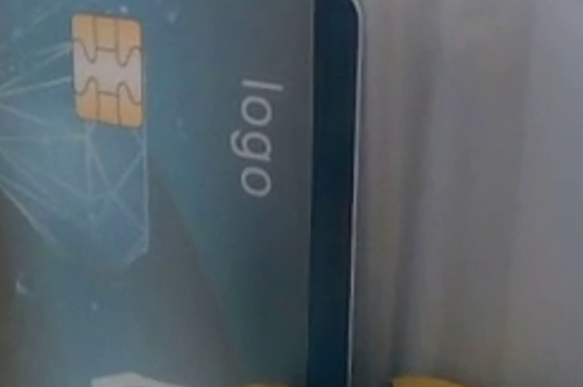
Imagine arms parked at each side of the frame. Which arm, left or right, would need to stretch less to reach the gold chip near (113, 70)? left
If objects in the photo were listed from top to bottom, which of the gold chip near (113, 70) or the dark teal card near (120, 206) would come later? the dark teal card
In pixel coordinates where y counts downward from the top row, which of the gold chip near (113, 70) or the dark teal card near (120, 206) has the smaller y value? the gold chip
